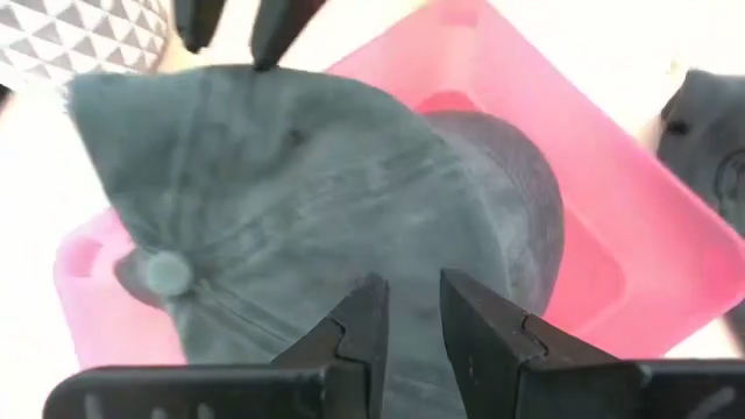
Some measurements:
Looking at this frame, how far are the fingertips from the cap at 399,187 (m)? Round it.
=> 0.04 meters
